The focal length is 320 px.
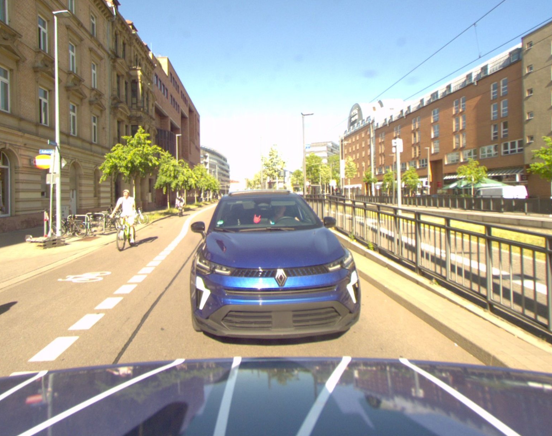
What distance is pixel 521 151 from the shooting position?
4375 centimetres

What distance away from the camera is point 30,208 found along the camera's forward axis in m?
14.4

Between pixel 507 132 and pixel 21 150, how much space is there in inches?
2182

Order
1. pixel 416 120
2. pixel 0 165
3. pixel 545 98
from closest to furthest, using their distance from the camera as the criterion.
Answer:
pixel 0 165 < pixel 545 98 < pixel 416 120

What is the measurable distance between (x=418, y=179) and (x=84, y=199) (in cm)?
5039

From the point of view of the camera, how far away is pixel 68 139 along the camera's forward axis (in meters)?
17.6

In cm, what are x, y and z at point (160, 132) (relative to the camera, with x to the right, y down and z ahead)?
(-1441, -1038, 3731)

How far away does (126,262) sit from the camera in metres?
8.12

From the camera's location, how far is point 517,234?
12.7 meters

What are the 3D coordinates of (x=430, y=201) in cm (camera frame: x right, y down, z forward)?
(1102, -132, 2530)

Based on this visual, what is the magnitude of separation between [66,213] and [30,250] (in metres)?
8.28

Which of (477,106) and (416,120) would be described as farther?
(416,120)

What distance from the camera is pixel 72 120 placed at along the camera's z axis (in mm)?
18385

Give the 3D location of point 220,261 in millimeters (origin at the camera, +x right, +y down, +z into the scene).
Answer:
(-595, 441, 3296)

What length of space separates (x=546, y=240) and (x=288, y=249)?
11.1m

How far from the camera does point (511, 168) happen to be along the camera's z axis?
150ft

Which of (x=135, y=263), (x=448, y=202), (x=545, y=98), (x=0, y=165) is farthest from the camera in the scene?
(x=545, y=98)

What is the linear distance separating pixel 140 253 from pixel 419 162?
6571 cm

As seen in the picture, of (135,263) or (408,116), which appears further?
(408,116)

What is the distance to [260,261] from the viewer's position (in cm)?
327

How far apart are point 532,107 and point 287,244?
158 ft

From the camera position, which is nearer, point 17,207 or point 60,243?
point 60,243

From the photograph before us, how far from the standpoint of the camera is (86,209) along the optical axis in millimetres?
19958
